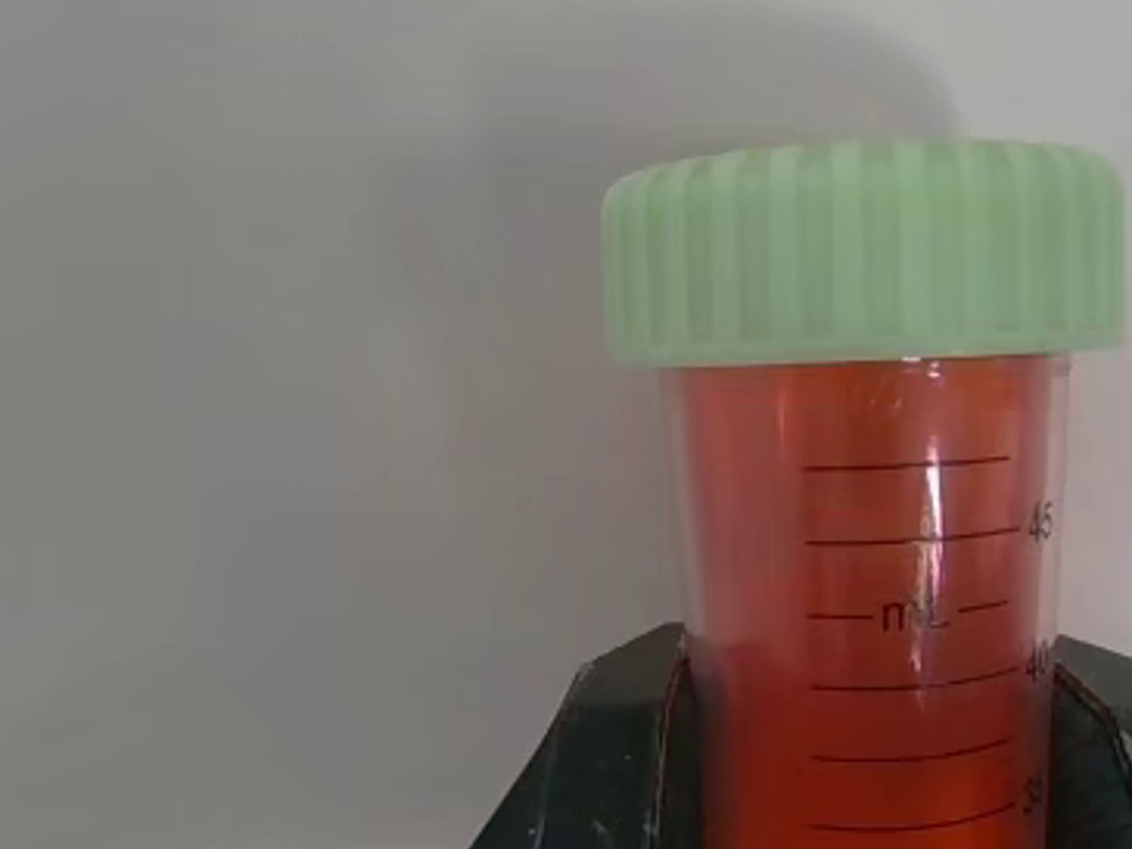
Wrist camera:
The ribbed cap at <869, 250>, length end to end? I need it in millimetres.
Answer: 33
